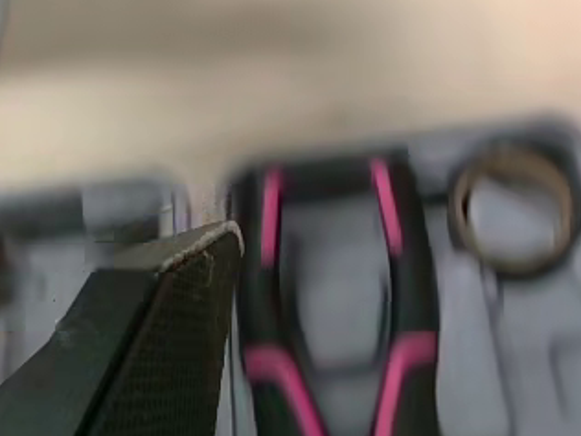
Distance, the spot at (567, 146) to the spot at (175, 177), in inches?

5.3in.

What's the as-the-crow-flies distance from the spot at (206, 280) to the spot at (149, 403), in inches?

0.9in.

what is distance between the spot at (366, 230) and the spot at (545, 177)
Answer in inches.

2.4in.

